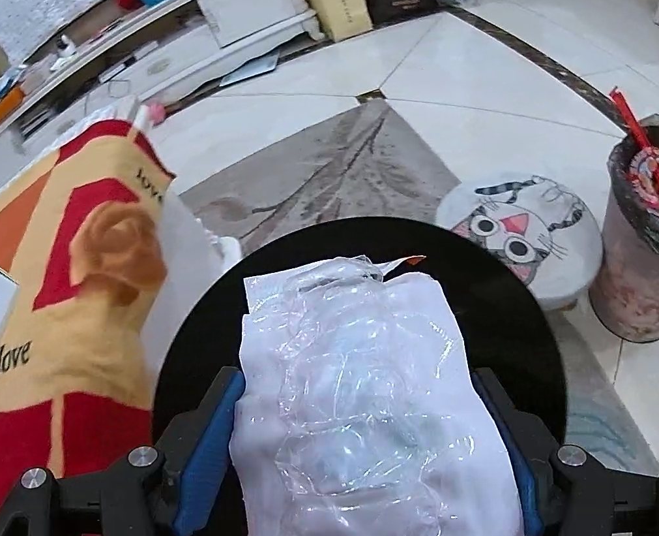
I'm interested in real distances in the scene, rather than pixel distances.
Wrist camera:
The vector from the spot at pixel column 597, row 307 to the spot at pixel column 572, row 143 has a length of 488 mm.
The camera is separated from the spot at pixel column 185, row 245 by 561 mm.
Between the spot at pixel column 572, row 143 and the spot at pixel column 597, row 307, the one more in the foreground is the spot at pixel column 597, row 307.
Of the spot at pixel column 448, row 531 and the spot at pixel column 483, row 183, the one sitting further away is the spot at pixel column 483, row 183.
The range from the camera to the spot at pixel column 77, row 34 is 1499 mm.
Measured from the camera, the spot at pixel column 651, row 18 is 1147 mm away.
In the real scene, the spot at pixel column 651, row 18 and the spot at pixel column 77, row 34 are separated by 2812 mm, point to point.
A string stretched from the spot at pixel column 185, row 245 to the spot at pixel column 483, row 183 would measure 493 mm.
